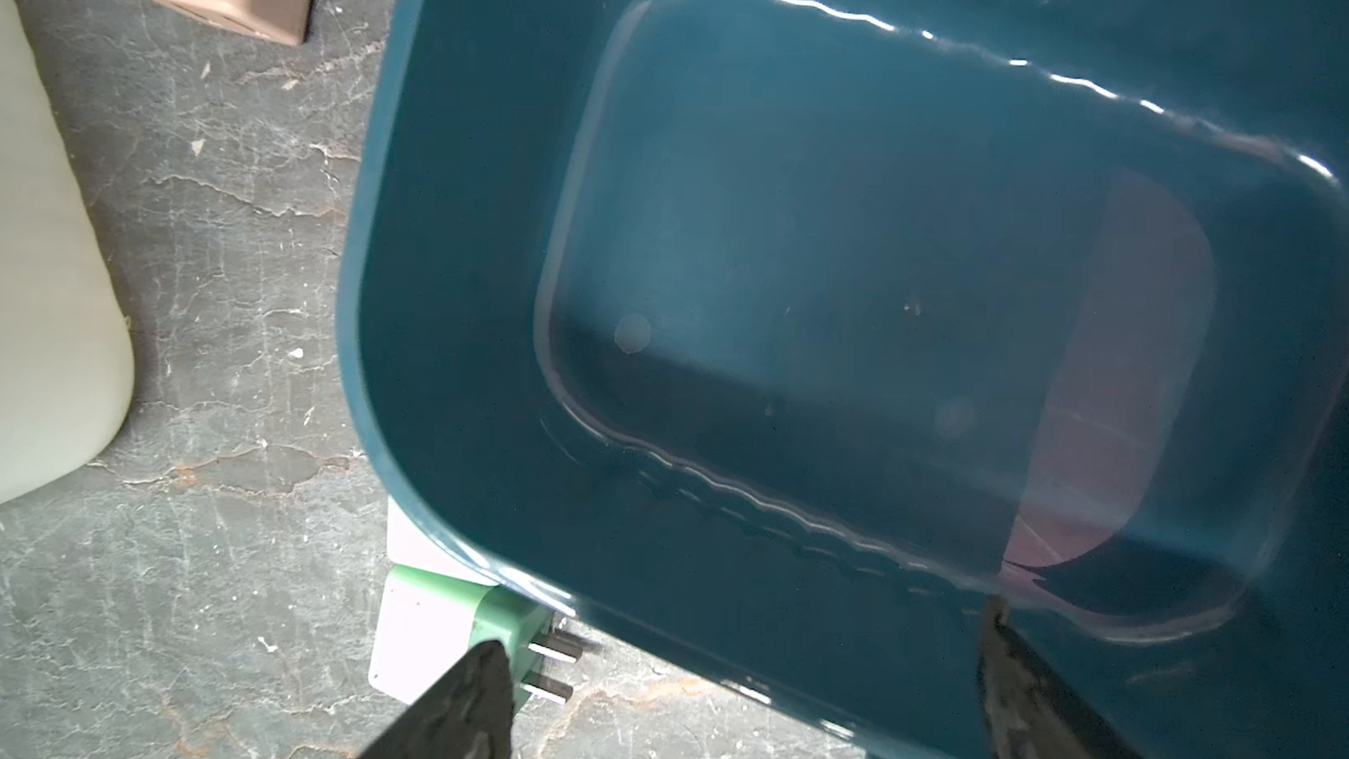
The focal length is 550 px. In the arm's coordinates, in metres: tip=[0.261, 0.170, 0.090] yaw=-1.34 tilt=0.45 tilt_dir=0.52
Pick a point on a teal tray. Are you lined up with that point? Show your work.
Teal tray: pixel (902, 282)
Going straight down, the gripper lands at: (757, 631)
Gap right in the image ≈ 0.037 m
Gap up in the image ≈ 0.075 m
Image right, in the arm's axes = (cos(yaw), sin(yaw)) = (cos(-1.34), sin(-1.34)) = (0.229, -0.973)
Image up, in the arm's axes = (-sin(yaw), cos(yaw)) = (0.973, 0.229)
Move = gap right * image right + gap up * image up = 0.037 * (0.229, -0.973) + 0.075 * (0.973, 0.229) = (0.081, -0.019) m
New position = tip + move = (0.261, 0.170) + (0.081, -0.019) = (0.342, 0.151) m
Distance to move = sqrt(0.081^2 + (-0.019)^2) = 0.083 m
Lined up (within 0.02 m)? 0.083 >= 0.02, so no
